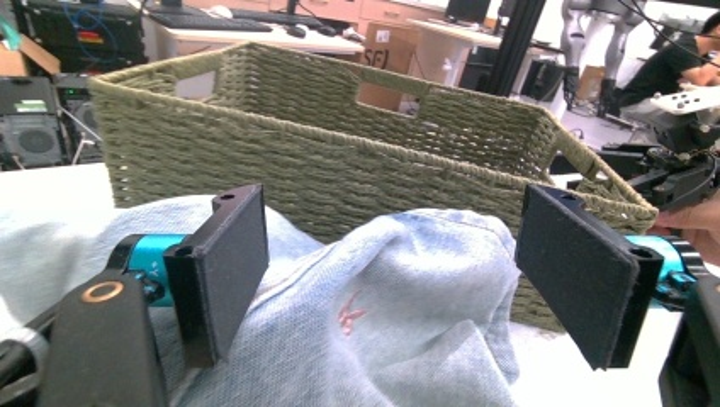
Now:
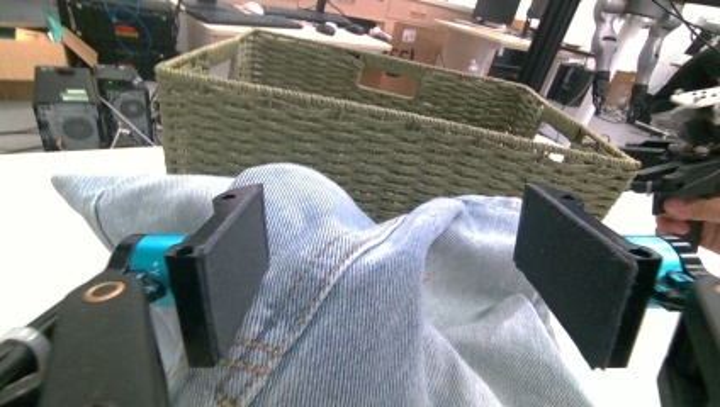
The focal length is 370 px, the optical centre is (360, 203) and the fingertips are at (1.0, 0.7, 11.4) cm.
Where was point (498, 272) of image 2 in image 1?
[445, 297]
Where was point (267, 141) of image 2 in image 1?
[207, 162]
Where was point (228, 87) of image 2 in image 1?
[168, 104]
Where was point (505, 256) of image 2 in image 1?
[450, 282]
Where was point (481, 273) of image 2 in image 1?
[425, 300]
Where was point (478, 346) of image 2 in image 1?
[419, 386]
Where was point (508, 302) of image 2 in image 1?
[456, 330]
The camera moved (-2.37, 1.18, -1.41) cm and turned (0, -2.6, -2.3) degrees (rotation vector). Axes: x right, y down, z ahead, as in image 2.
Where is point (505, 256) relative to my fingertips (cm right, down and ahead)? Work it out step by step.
In image 1: (450, 282)
Lens distortion: small
With the camera's turn undone = (450, 282) rotated by (0, 2.6, 2.3) degrees = (465, 287)
Parallax in x = 465 - 505 = -40 px
Pixels from centre = 465 - 360 = 105 px
Depth = (focal length × move right - pixels from centre × move ahead) / parallax = (370 × (-2.37) - 105 × (-1.41)) / (-40) = (-876.9 - (-148.05)) / (-40) = -728.85 / (-40) = 18.2 cm
Right of the camera = (x - centre x) × depth / focal length = (505 - 360) × 18.2 / 370 = 7.1 cm
Down from the camera = (y - centre y) × depth / focal length = (256 - 203) × 18.2 / 370 = 2.6 cm
Offset = (right, down, depth) - fingertips = (7.1, 2.6, 18.2) - (1.0, 0.7, 11.4) = (6.1, 1.9, 6.8) cm
Would the fingertips close on that exact spot? no
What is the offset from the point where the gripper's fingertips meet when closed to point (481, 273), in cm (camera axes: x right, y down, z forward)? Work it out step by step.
In image 1: (425, 300)
Lens distortion: small
With the camera's turn undone = (425, 300) rotated by (0, 2.6, 2.3) degrees = (438, 304)
Parallax in x = 438 - 481 = -43 px
Pixels from centre = 438 - 360 = 78 px
Depth = (focal length × move right - pixels from centre × move ahead) / parallax = (370 × (-2.37) - 78 × (-1.41)) / (-43) = (-876.9 - (-109.98)) / (-43) = -766.92 / (-43) = 17.8 cm
Right of the camera = (x - centre x) × depth / focal length = (481 - 360) × 17.8 / 370 = 5.8 cm
Down from the camera = (y - centre y) × depth / focal length = (273 - 203) × 17.8 / 370 = 3.4 cm
Offset = (right, down, depth) - fingertips = (5.8, 3.4, 17.8) - (1.0, 0.7, 11.4) = (4.8, 2.7, 6.4) cm
Would the fingertips close on that exact spot? no
